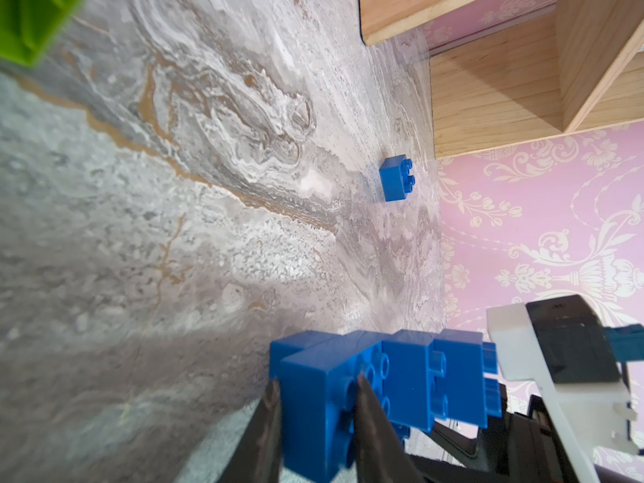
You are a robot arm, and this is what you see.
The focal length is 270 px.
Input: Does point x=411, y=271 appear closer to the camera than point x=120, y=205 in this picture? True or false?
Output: false
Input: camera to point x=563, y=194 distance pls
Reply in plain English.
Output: 54.2 cm or so.
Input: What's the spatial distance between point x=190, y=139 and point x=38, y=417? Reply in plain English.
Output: It's about 7.6 cm.
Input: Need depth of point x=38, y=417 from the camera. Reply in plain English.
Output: It's about 5.7 cm away.
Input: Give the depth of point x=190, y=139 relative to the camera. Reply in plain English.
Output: Roughly 9.0 cm.
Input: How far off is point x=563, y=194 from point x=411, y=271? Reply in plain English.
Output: I'd say 43.3 cm.
